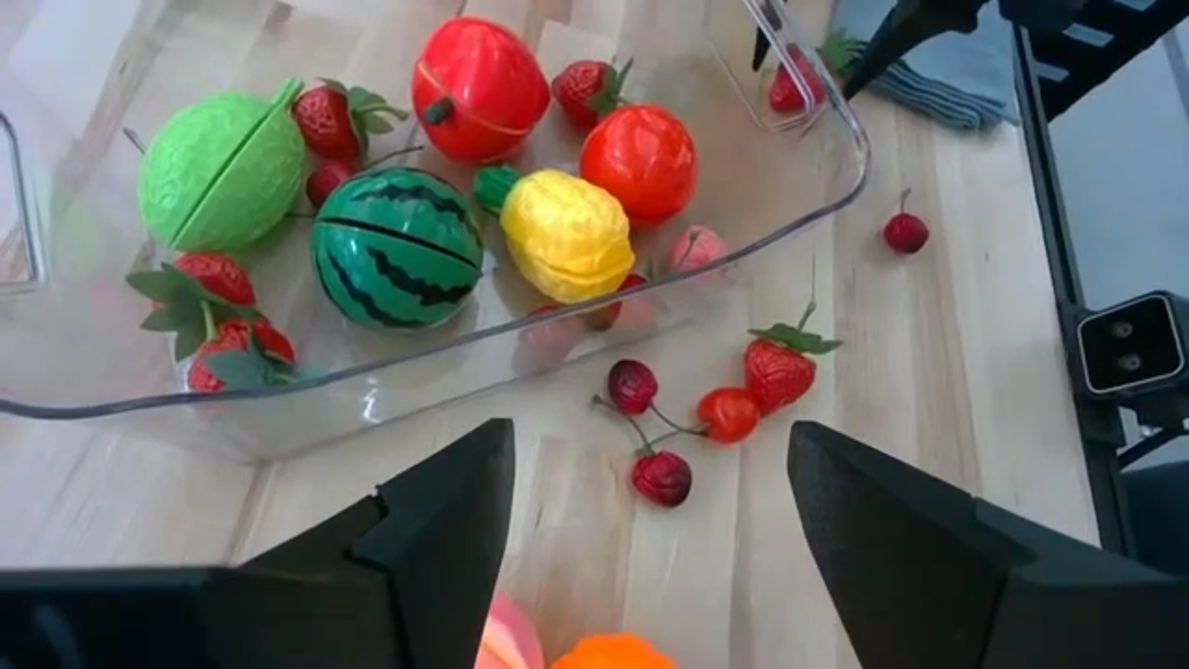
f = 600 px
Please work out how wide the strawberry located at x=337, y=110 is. Roughly 35 mm.
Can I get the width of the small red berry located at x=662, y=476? Looks like 23 mm.
